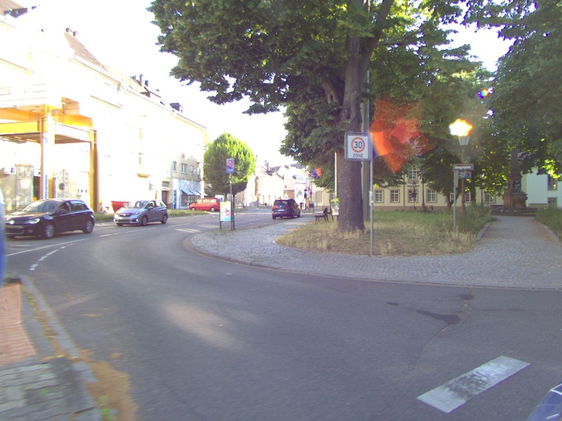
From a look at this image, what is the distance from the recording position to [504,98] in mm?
14831

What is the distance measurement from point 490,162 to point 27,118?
144 feet

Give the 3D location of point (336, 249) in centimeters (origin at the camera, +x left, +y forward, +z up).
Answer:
(-145, 1050, -98)

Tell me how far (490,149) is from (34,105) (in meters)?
42.7

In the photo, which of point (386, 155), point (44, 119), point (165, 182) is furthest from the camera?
point (165, 182)

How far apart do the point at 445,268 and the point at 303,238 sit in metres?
4.14

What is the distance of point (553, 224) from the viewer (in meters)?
16.9

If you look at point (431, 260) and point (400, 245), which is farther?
point (400, 245)

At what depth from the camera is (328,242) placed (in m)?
10.9

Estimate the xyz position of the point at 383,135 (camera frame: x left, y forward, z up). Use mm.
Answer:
(-5393, 20845, 3808)

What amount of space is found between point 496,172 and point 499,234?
110 feet

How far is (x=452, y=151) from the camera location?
43.6 meters

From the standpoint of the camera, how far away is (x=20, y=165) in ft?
99.6

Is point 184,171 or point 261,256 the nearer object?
point 261,256

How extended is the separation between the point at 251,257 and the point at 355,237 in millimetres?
3324

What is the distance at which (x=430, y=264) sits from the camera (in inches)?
345

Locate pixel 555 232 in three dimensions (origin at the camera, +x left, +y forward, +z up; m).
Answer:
(-9.98, 15.03, -0.76)

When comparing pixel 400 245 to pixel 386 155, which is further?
pixel 386 155

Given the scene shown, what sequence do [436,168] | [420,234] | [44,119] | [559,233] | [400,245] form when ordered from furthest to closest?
[436,168] > [44,119] > [559,233] > [420,234] > [400,245]

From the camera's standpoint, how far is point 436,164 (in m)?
41.3

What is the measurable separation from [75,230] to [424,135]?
4194 cm

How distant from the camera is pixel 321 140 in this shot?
12.2 m

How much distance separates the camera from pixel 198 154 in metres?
67.6
